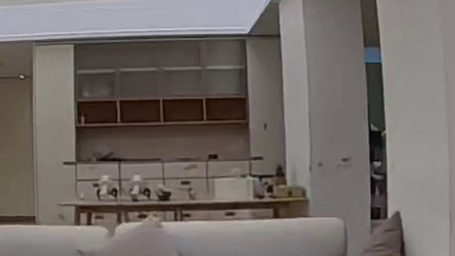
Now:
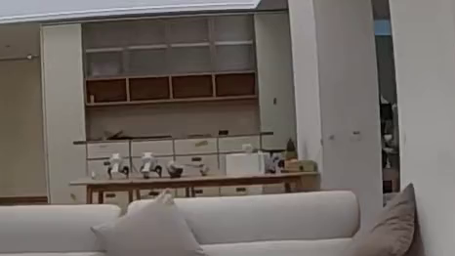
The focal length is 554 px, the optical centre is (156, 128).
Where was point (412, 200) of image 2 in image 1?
[399, 228]
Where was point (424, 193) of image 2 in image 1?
[411, 221]
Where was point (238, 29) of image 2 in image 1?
[230, 54]
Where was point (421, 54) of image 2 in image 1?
[410, 82]
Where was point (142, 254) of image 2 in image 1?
out of view
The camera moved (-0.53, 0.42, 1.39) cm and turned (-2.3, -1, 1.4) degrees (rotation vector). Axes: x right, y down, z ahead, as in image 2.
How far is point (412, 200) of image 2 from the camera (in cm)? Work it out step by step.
Same point in image 1: (399, 228)
Lens distortion: too large to triangulate
Depth by eye ≈ 224.9 cm
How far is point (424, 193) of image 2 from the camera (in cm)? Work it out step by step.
Same point in image 1: (411, 221)
Lens distortion: too large to triangulate
Depth by eye ≈ 214.5 cm
